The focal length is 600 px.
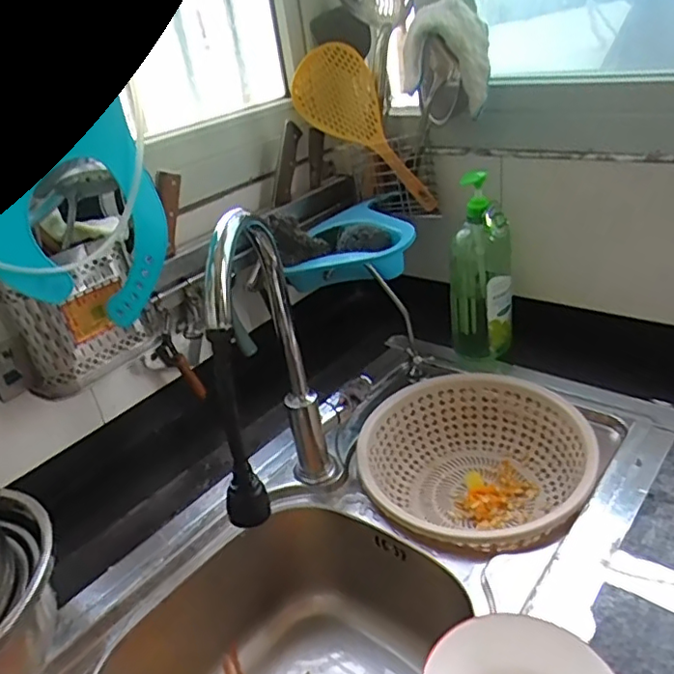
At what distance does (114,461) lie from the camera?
91.6 cm

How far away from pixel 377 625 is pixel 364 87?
2.881 feet

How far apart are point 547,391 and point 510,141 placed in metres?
0.452

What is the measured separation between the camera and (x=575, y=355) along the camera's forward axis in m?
0.978

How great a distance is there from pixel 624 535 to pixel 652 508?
2.33 inches

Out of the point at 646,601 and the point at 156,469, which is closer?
the point at 646,601

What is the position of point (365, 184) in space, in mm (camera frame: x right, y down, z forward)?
(54, -287, 1128)

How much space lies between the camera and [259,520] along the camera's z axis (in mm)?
549

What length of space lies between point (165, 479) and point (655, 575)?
70.7cm

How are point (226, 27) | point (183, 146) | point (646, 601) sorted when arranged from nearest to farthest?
1. point (646, 601)
2. point (183, 146)
3. point (226, 27)

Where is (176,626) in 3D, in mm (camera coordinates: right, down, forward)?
(-218, 392, 810)

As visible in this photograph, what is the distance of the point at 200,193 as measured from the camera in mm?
1051

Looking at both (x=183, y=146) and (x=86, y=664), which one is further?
(x=183, y=146)

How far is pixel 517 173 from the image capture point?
106.5 cm

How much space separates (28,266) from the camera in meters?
0.531

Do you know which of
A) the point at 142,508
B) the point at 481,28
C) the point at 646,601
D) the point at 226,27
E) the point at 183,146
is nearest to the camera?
the point at 646,601

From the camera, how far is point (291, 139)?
1.048 metres

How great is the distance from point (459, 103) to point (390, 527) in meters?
0.679

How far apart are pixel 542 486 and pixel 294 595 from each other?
38.2 centimetres

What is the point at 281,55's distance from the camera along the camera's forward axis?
1135 mm

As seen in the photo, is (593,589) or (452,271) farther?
(452,271)

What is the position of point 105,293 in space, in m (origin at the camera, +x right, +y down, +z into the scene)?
(-0.282, -0.054, 0.729)

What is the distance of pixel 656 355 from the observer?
92.2cm
